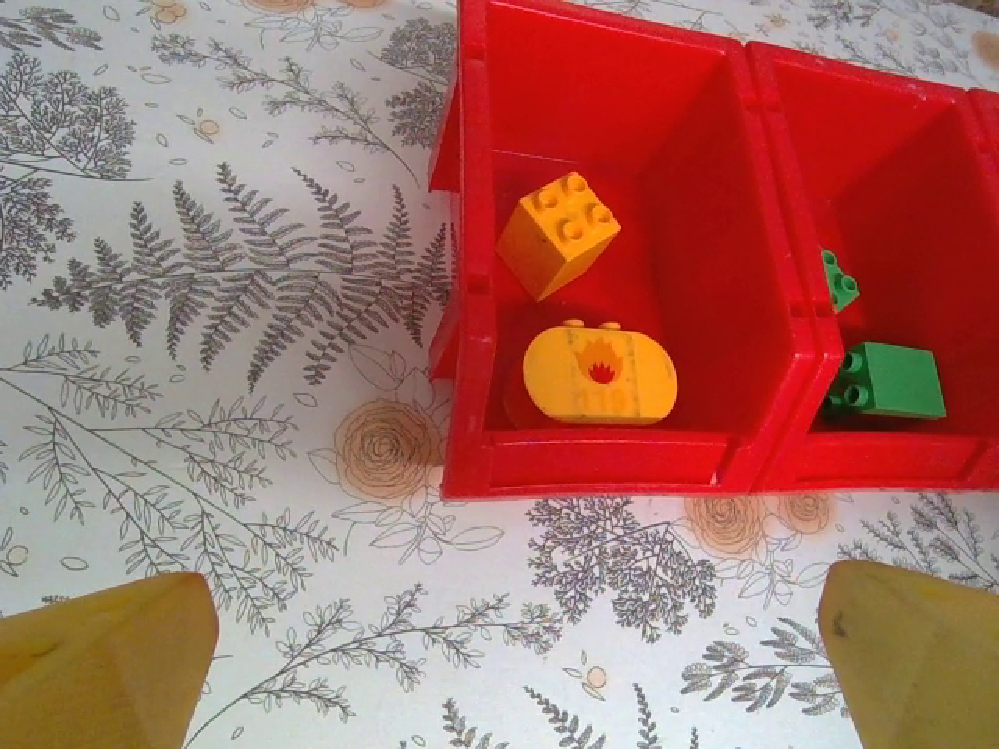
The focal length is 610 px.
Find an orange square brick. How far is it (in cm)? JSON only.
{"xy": [559, 231], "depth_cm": 23.8}
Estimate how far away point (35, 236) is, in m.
0.23
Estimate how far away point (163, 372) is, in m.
0.22
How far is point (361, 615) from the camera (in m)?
0.21
